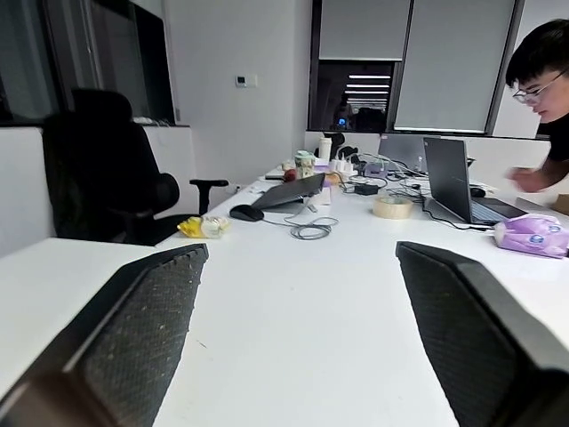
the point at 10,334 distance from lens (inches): 12
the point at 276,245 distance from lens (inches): 23
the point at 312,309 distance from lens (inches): 15
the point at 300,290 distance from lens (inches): 17
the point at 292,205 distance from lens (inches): 35
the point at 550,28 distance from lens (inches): 28
